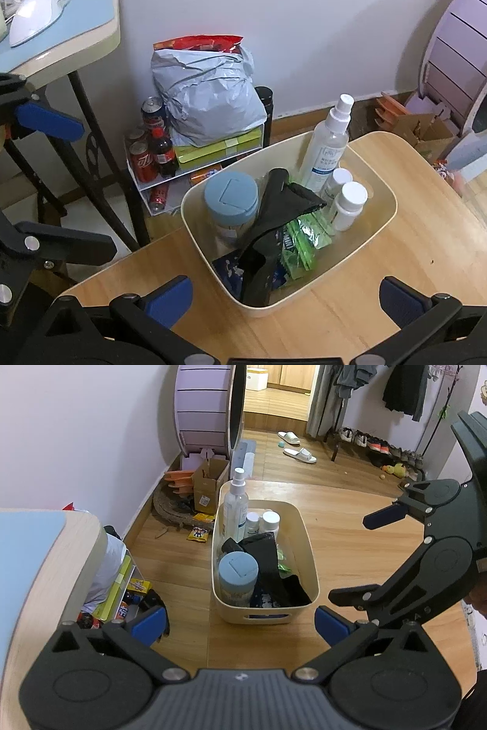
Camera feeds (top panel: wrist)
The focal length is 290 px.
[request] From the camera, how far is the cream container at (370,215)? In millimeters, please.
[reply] 334 millimeters, roughly.
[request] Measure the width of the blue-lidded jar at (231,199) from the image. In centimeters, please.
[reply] Roughly 4.6 centimeters.
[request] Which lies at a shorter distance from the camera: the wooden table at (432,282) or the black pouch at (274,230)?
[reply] That would be the black pouch.
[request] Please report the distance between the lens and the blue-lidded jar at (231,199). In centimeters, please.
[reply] The blue-lidded jar at (231,199) sits about 25.6 centimeters away.
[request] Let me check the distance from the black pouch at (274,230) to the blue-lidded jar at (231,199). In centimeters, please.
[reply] approx 4.7 centimeters
